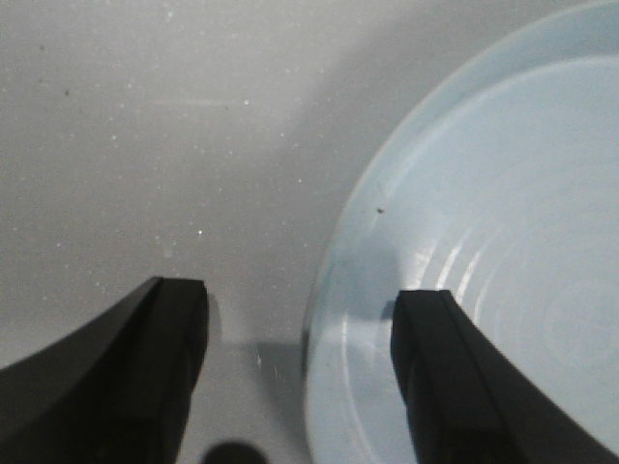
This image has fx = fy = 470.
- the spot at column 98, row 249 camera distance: 4.8 inches
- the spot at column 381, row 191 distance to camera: 5.2 inches
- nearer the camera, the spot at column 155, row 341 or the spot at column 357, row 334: The spot at column 155, row 341
